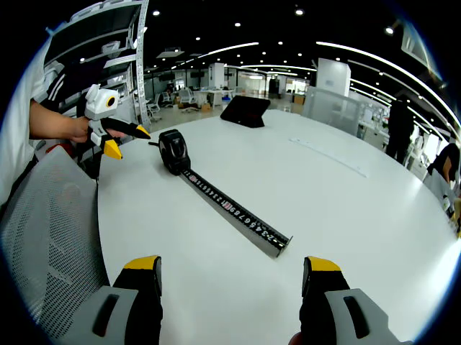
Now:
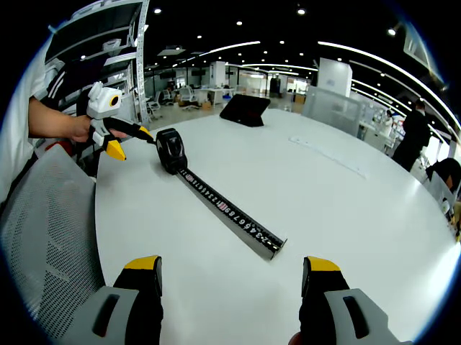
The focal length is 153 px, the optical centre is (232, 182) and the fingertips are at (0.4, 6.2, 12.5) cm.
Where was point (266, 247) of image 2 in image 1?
[272, 245]
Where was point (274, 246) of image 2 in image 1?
[280, 243]
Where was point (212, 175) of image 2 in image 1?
[215, 175]
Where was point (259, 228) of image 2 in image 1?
[265, 226]
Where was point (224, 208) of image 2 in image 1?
[229, 207]
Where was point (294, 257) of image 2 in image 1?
[299, 254]
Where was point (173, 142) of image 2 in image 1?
[176, 143]
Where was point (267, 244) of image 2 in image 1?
[273, 242]
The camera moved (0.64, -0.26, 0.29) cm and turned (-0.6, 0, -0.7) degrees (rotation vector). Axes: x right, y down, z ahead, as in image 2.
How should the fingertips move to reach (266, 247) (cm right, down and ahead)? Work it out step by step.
In image 1: (272, 245)
Lens distortion: small
With the camera's turn undone = (272, 245) rotated by (0.6, 0, 0.7) degrees = (271, 244)
Disparity in x = 271 − 266 = 5 px, too small to triangulate
Depth by eye ≈ 16.4 cm
Right of the camera ≈ 3.9 cm
Down from the camera ≈ 7.6 cm
Offset = (right, down, depth) − fingertips = (3.9, 7.6, 16.4) − (0.4, 6.2, 12.5) = (3.5, 1.4, 3.9) cm
Is that point where the fingertips would close? no
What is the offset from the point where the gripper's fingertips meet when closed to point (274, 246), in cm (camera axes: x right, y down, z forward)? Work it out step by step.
In image 1: (280, 243)
Lens distortion: small
With the camera's turn undone = (280, 243) rotated by (0.6, 0, 0.7) degrees = (279, 242)
Disparity in x = 279 − 274 = 5 px, too small to triangulate
Depth by eye ≈ 16.3 cm
Right of the camera ≈ 4.9 cm
Down from the camera ≈ 7.4 cm
Offset = (right, down, depth) − fingertips = (4.9, 7.4, 16.3) − (0.4, 6.2, 12.5) = (4.5, 1.2, 3.8) cm
Is that point where the fingertips would close? no
